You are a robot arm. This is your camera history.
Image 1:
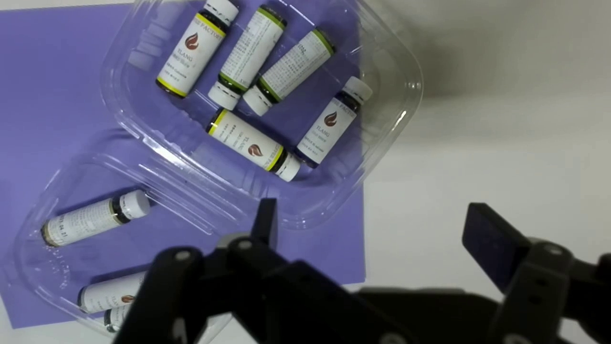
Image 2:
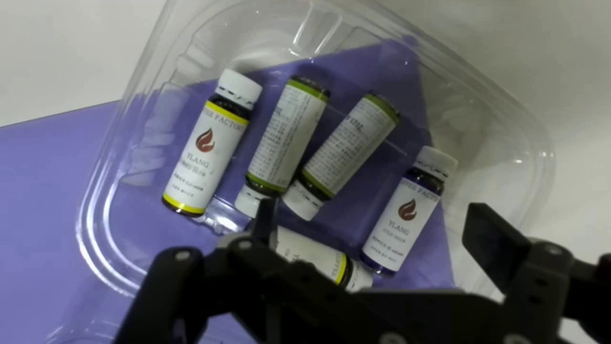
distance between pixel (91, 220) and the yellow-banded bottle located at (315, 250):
13 cm
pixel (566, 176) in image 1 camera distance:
34 cm
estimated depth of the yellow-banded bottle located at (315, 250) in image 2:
20 cm
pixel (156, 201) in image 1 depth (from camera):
30 cm
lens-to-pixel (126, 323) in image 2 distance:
8 cm
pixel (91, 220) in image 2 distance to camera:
20 cm
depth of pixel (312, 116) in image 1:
30 cm
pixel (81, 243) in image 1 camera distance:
30 cm
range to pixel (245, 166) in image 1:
30 cm
